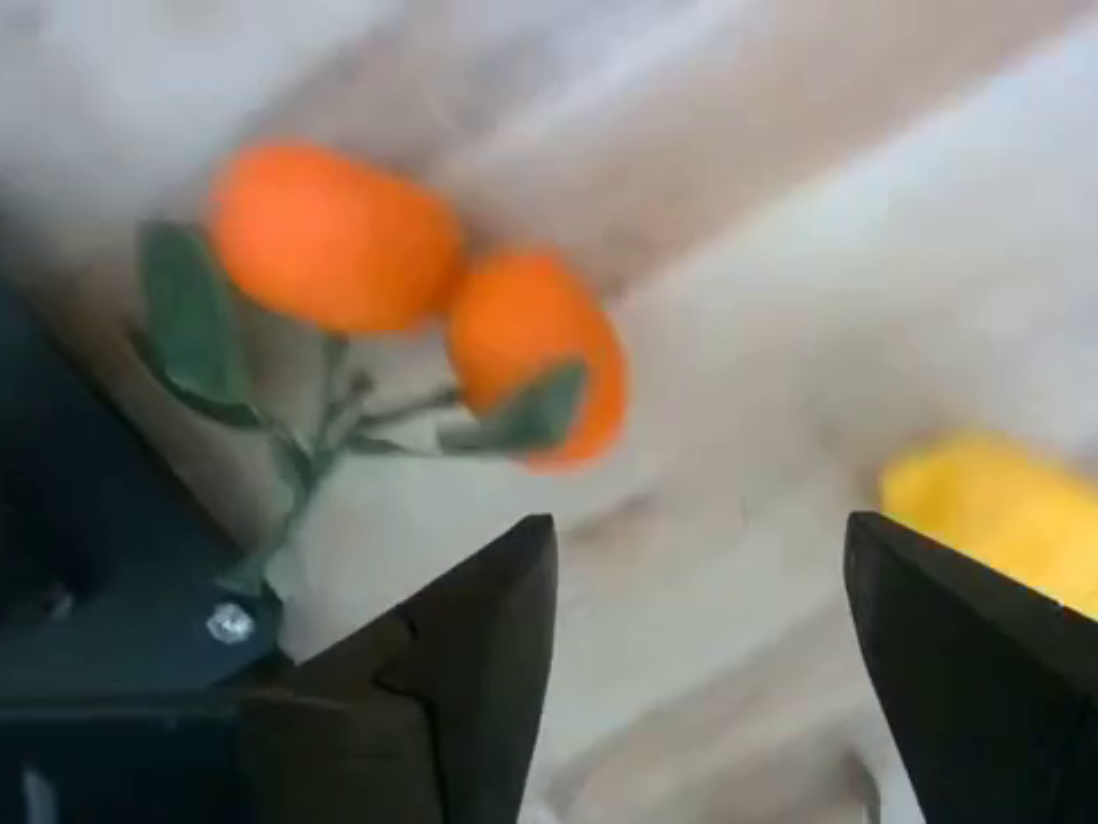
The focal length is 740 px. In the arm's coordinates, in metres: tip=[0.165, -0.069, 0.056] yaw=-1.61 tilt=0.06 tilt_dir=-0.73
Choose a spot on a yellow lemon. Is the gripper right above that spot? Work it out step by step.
Yellow lemon: at (1030, 532)
Spot straight below the gripper: (665, 412)
Offset right in the image: about 0.072 m
Offset up in the image: about -0.016 m
Image right, in the arm's axes = (cos(yaw), sin(yaw)) = (cos(-1.61), sin(-1.61)) = (-0.039, -0.999)
Image up, in the arm's axes = (-sin(yaw), cos(yaw)) = (0.999, -0.039)
Move = offset right * image right + offset up * image up = 0.072 * (-0.039, -0.999) + (-0.016) * (0.999, -0.039) = (-0.019, -0.071) m
Target = tip + move = (0.165, -0.069) + (-0.019, -0.071) = (0.146, -0.140) m
Distance to move = sqrt((-0.019)^2 + (-0.071)^2) = 0.073 m
Lined up (within 0.02 m)? 0.073 >= 0.02, so no
